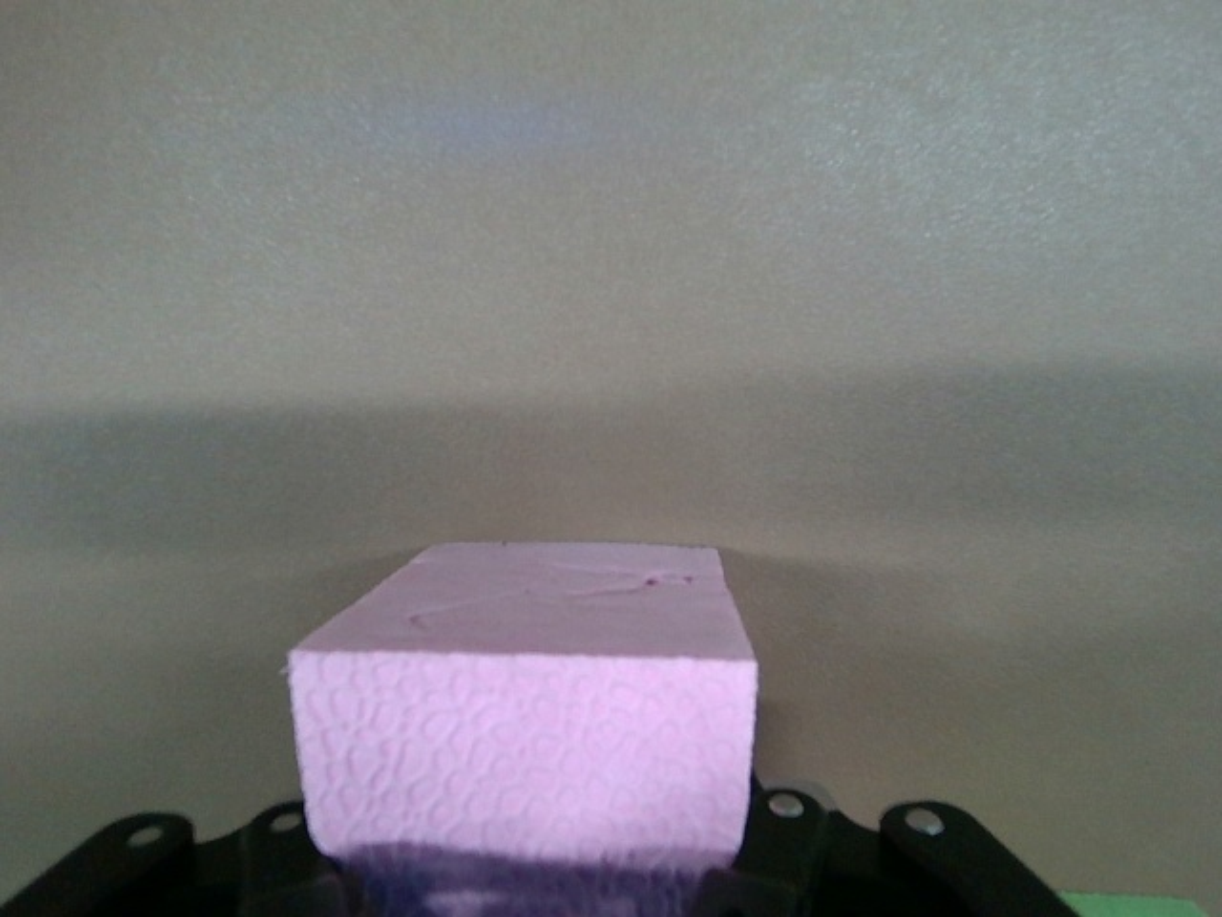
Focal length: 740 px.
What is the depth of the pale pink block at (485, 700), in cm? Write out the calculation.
Real size ≈ 6.1 cm
Edge pixels: (292, 696), (752, 706)
Size in pixels = √((752 − 292)² + (706 − 696)²) = 460 px
Depth = focal length × real size ÷ size in pixels = 740 × 6.1 ÷ 460 = 9.8 cm
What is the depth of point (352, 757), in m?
0.099
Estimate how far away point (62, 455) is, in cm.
15.8
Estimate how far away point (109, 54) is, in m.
0.140
